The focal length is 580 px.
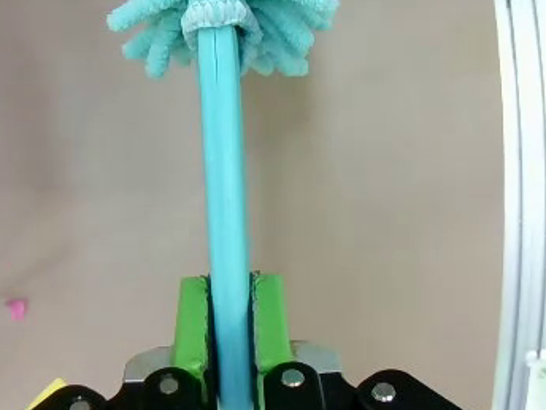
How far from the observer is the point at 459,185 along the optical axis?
395mm

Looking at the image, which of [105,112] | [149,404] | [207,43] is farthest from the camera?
[105,112]

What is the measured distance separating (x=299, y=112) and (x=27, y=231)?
213 millimetres

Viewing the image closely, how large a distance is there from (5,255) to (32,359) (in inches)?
3.21

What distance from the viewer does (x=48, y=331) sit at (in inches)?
15.51

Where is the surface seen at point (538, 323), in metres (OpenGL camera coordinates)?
(0.270, -0.123, -0.537)

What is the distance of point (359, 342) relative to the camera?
0.397 metres

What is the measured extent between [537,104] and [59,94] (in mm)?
450

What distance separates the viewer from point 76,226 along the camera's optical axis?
0.393 metres

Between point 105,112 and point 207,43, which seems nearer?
point 207,43

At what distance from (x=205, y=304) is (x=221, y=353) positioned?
0.013 metres

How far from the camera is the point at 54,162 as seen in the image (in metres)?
0.391

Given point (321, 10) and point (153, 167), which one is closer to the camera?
point (321, 10)

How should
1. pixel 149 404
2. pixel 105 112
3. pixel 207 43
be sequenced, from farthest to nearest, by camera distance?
pixel 105 112
pixel 207 43
pixel 149 404

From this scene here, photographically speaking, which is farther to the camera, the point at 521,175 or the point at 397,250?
the point at 521,175

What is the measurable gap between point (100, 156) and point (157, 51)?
26.6 cm

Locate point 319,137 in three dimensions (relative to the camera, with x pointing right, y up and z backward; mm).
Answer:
(33, 46, -393)

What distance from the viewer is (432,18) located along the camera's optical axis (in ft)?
1.284

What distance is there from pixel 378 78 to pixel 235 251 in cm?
28.7

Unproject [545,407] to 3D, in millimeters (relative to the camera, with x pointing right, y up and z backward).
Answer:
(284, -211, -528)

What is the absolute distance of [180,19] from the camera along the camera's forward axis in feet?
0.451

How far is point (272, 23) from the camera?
5.48 inches

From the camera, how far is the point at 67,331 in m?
0.394
